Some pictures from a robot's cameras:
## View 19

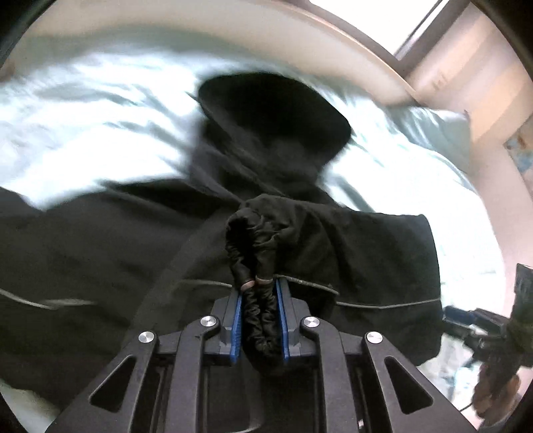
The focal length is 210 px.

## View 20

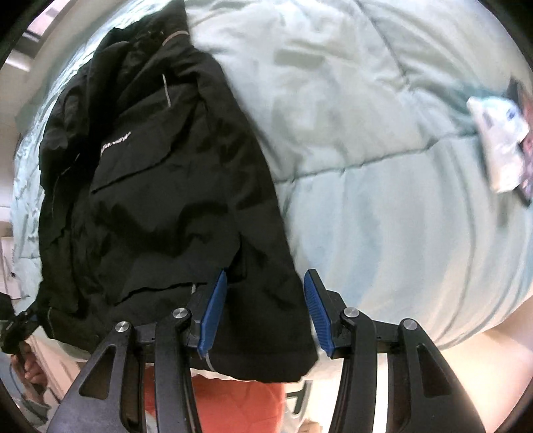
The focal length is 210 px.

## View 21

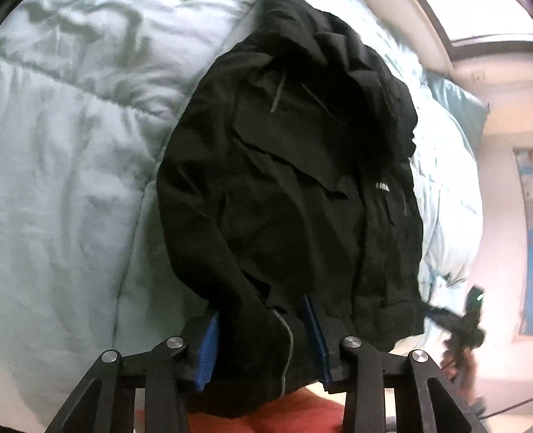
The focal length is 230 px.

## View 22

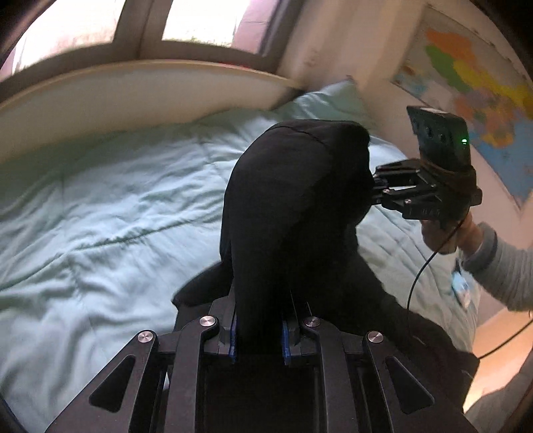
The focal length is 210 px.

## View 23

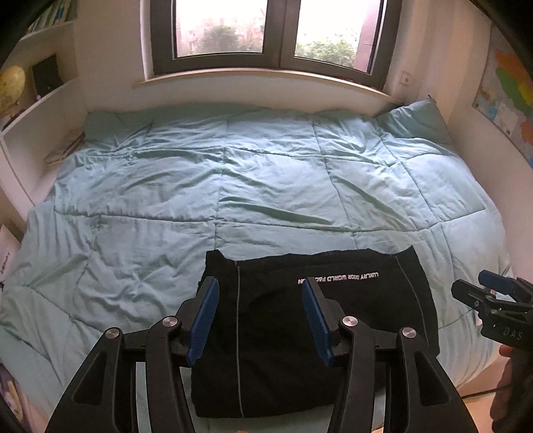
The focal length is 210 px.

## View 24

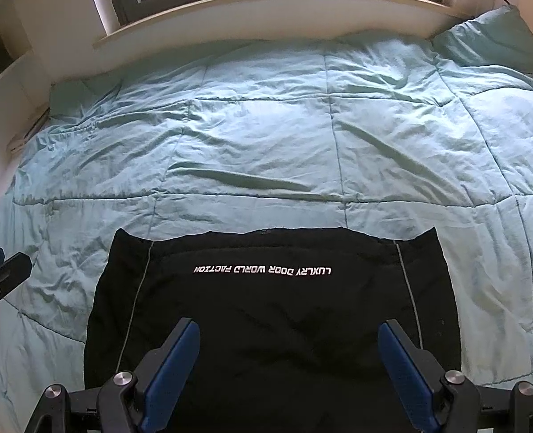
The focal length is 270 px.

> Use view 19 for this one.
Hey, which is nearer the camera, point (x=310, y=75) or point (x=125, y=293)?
Point (x=125, y=293)
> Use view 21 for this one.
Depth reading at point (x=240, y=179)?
0.192m
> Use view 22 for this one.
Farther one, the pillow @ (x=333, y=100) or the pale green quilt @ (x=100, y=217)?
The pillow
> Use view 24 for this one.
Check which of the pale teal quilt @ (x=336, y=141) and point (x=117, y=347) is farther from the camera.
The pale teal quilt @ (x=336, y=141)
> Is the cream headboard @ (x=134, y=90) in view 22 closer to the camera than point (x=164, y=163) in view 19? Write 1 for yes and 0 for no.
0
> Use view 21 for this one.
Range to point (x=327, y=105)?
0.284m
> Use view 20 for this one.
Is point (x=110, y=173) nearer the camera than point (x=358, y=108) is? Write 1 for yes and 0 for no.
0
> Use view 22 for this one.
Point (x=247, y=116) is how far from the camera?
0.591m
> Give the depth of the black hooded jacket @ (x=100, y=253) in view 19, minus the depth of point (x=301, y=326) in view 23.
-0.168m
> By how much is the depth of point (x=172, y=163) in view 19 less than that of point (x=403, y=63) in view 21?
0.394m
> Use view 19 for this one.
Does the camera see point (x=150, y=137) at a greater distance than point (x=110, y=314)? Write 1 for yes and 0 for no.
1
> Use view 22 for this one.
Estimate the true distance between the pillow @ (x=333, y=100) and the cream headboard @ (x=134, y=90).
0.655m
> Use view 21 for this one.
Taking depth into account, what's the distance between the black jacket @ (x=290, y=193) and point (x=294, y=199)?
0.007m
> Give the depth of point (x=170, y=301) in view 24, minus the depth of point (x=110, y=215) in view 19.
0.170m
